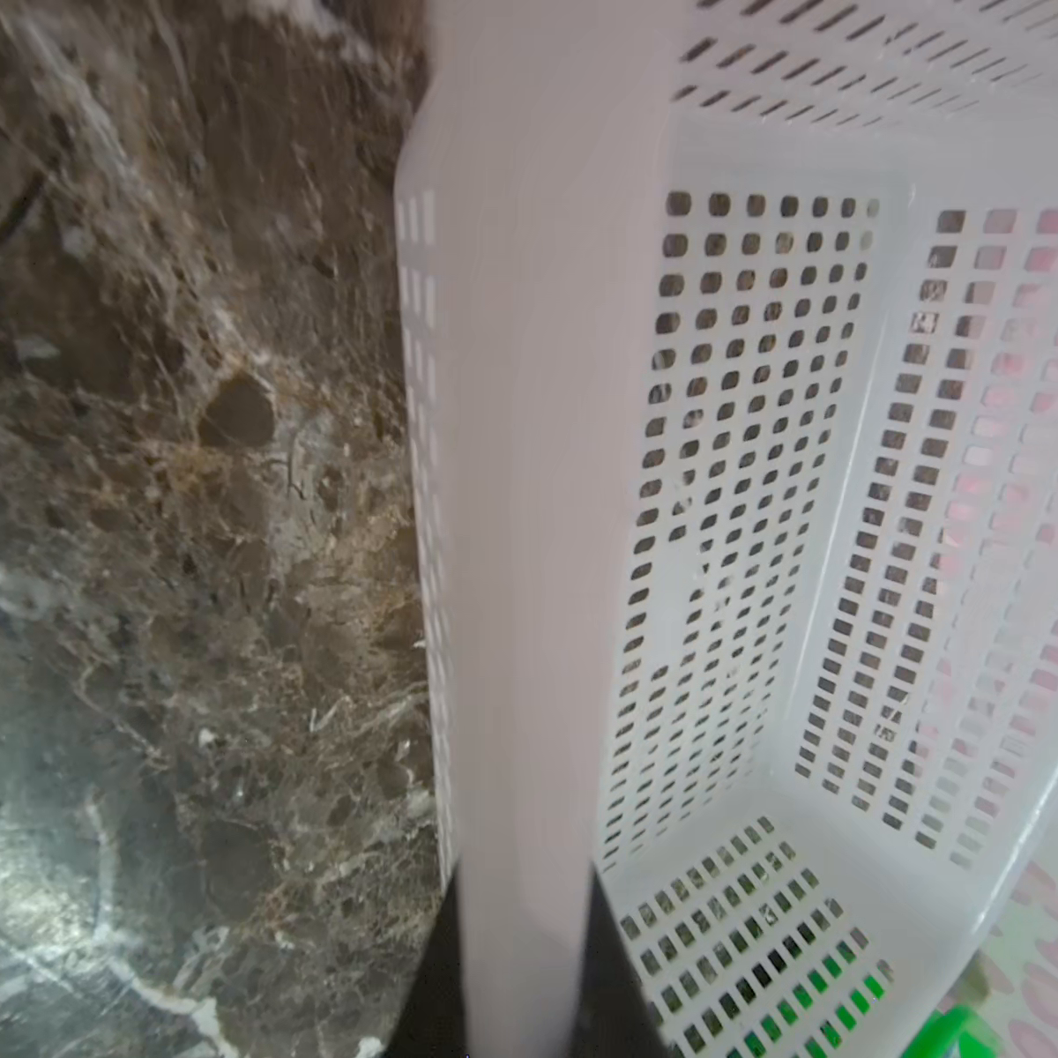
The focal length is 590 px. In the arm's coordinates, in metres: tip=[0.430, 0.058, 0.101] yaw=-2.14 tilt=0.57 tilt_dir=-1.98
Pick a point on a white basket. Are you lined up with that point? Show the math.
White basket: at (850, 284)
Spot straight below the gripper: (335, 614)
Gap right in the picture ≈ 0.193 m
Gap up in the picture ≈ 0.080 m
Picture right, in the arm's axes = (cos(yaw), sin(yaw)) = (cos(-2.14), sin(-2.14)) = (-0.539, -0.842)
Picture up, in the arm's axes = (-sin(yaw), cos(yaw)) = (0.842, -0.539)
Move = gap right × picture right + gap up × picture up = 0.193 × (-0.539, -0.842) + 0.080 × (0.842, -0.539) = (-0.037, -0.206) m
Target = tip + move = (0.430, 0.058) + (-0.037, -0.206) = (0.393, -0.148) m
Length of the move = √((-0.037)² + (-0.206)²) = 0.209 m
Lined up (within 0.02 m)? 0.209 ≥ 0.02, so no
